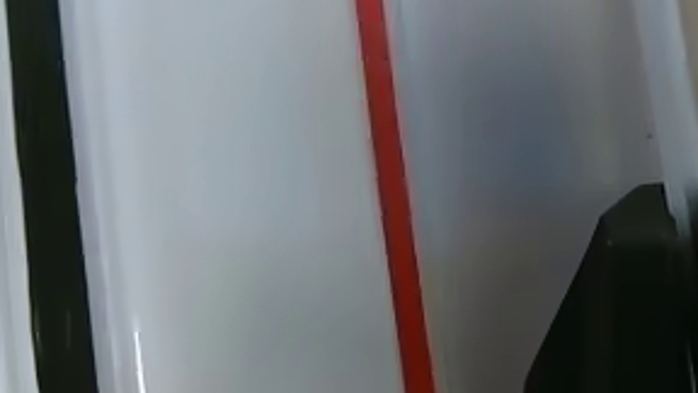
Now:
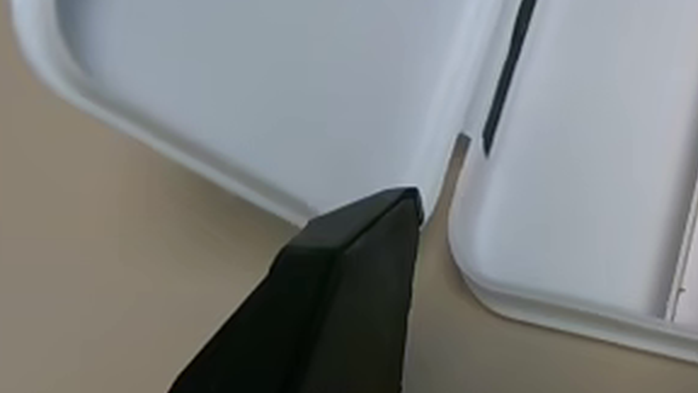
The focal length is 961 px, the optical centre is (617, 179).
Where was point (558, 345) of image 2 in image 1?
out of view
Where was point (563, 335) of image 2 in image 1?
out of view
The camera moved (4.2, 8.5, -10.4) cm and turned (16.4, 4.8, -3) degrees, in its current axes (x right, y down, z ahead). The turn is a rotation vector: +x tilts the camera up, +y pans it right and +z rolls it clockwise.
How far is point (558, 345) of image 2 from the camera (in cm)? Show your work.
In image 1: out of view, so can't triangulate
Depth ≈ 19.0 cm
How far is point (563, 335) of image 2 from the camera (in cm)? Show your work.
In image 1: out of view, so can't triangulate
Depth ≈ 19.1 cm
